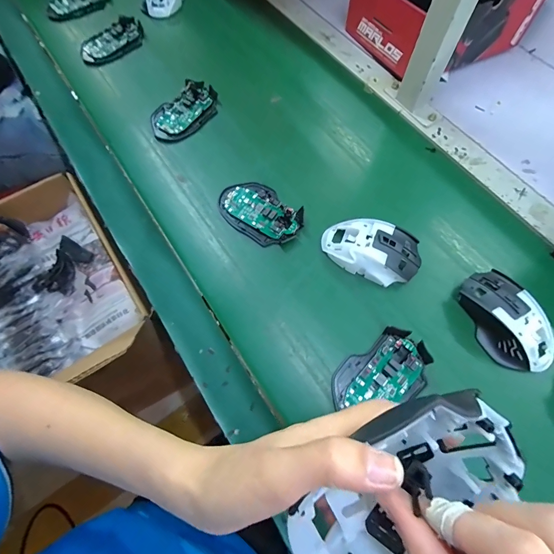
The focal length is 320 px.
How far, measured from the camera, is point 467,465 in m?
0.169

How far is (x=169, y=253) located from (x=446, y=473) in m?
0.354

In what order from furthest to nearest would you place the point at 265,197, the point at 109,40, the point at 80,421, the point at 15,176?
the point at 15,176
the point at 109,40
the point at 265,197
the point at 80,421

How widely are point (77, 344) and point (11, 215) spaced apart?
30.0 centimetres

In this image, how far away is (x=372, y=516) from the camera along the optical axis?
0.517 feet

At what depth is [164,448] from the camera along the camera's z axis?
0.185 m

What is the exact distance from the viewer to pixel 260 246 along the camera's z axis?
1.316 feet

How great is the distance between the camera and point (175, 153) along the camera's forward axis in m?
0.465

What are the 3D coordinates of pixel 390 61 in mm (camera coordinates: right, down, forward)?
(183, -348, 523)

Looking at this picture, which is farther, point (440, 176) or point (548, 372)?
point (440, 176)

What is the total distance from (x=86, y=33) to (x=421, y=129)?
612 millimetres

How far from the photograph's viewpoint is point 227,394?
1.109 ft

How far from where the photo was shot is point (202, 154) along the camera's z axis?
45.8cm

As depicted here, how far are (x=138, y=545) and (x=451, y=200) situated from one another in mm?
516

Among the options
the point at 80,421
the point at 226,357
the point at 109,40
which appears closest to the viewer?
the point at 80,421

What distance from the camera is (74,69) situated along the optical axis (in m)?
0.524

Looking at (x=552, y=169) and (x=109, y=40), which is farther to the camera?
(x=109, y=40)

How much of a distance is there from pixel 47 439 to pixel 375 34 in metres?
0.668

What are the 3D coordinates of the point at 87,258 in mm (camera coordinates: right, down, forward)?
(-370, -36, 634)

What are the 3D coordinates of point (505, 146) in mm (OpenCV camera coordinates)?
(336, -192, 475)

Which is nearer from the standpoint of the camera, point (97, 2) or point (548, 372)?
point (548, 372)

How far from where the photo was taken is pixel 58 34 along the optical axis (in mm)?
556

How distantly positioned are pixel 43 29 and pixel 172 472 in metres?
0.746
